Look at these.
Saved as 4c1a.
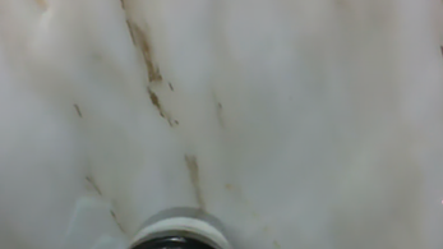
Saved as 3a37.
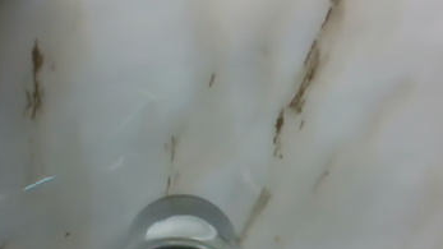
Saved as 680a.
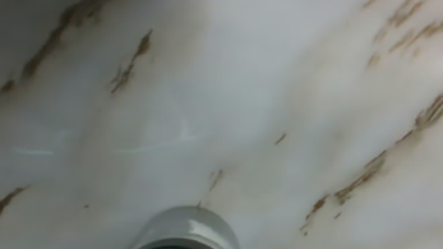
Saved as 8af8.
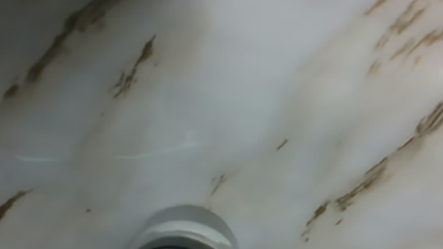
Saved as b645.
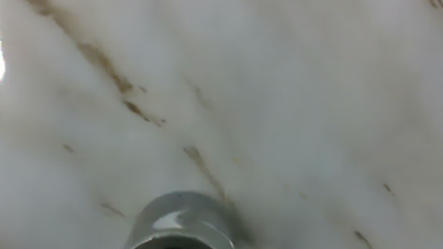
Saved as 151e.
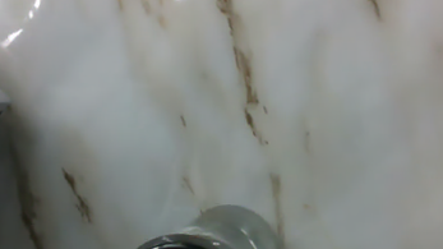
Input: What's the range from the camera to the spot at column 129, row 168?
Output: From where the picture was taken, the spot at column 129, row 168 is about 16.3in away.
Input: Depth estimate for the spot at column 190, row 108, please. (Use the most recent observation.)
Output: The camera is separated from the spot at column 190, row 108 by 15.8in.
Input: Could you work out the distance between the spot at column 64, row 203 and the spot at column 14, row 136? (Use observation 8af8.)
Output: The spot at column 64, row 203 and the spot at column 14, row 136 sit about 2.1in from each other.
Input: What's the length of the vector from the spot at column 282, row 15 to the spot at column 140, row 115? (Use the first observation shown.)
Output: Going straight from the spot at column 282, row 15 to the spot at column 140, row 115 covers 4.1in.
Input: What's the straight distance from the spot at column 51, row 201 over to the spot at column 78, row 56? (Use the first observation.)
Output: The Euclidean distance from the spot at column 51, row 201 to the spot at column 78, row 56 measures 3.5in.
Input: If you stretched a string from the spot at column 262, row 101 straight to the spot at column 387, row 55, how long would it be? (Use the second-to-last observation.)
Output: The distance from the spot at column 262, row 101 to the spot at column 387, row 55 is 3.0in.
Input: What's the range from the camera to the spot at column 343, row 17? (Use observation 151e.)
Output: The spot at column 343, row 17 lies at roughly 14.7in from the camera.
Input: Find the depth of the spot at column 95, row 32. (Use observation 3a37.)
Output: Seen from the camera, the spot at column 95, row 32 lies at a depth of 12.8in.
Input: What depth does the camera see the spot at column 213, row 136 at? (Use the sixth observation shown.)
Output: Judging by eye, the spot at column 213, row 136 is 15.7in from the camera.
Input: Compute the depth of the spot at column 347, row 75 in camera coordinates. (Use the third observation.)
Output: From the lens, the spot at column 347, row 75 is about 13.9in away.
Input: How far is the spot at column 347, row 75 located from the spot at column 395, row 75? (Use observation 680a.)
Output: Measured point to point, the spot at column 347, row 75 and the spot at column 395, row 75 are 1.1in apart.
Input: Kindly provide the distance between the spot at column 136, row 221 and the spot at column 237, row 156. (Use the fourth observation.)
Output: Taking depth into account, the spot at column 136, row 221 and the spot at column 237, row 156 are 3.0in apart.
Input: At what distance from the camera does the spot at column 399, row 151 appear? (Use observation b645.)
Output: The camera is separated from the spot at column 399, row 151 by 13.8in.
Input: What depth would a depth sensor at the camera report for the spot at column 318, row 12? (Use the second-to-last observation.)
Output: The z-distance from the camera to the spot at column 318, row 12 is 13.4in.
